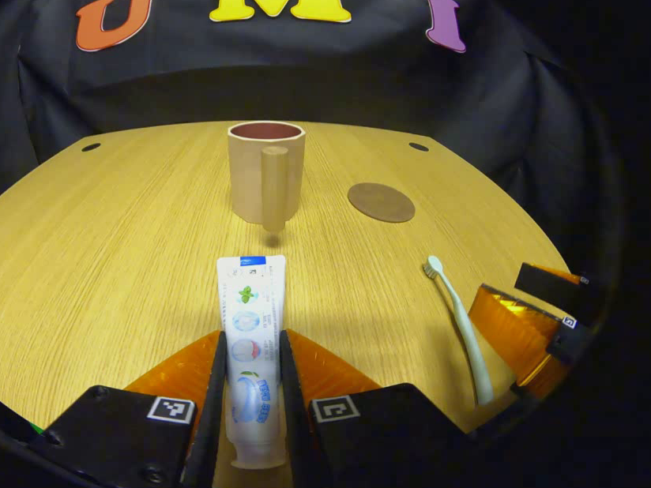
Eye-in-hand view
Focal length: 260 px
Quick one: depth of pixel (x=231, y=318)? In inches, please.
About 5.3 in
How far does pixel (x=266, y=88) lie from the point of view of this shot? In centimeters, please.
About 50.9 cm
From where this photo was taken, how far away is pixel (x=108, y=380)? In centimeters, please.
About 10.1 cm
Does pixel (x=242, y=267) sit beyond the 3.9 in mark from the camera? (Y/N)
Y
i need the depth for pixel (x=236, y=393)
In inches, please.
About 4.6 in
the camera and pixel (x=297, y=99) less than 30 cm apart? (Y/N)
N
